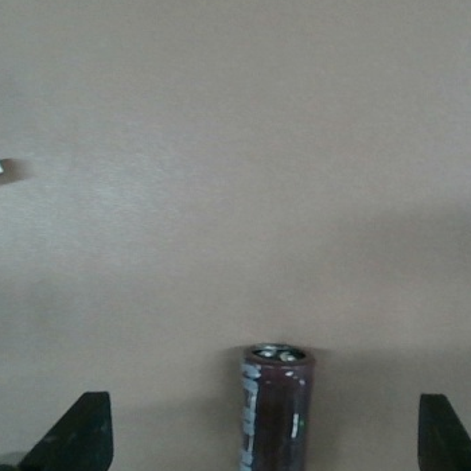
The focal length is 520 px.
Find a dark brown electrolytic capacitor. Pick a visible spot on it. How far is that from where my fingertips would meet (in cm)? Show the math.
Where the fingertips would meet: pixel (264, 422), depth ≈ 16.4 cm
Dark brown electrolytic capacitor: pixel (276, 370), depth ≈ 19.4 cm
Ahead = object depth - fingertip depth = 19.4 - 16.4 = 3.0 cm
Right of the fingertips ≈ 0.2 cm
Down from the fingertips ≈ -0.8 cm
Total distance = √(ahead² + right² + down²) = √(3.0² + 0.2² + (-0.8)²) = 3.1 cm
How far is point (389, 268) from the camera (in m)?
0.220
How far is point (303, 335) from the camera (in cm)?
22.2
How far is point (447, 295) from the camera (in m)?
0.219
